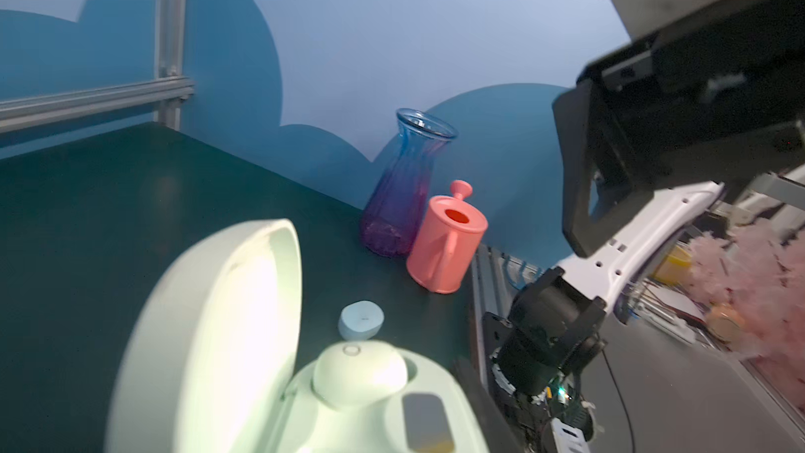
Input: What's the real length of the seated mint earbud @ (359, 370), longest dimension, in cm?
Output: roughly 2.3 cm
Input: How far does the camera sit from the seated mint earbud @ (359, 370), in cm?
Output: roughly 7.7 cm
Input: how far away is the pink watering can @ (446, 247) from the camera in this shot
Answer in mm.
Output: roughly 498 mm
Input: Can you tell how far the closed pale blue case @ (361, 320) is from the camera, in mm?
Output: roughly 416 mm
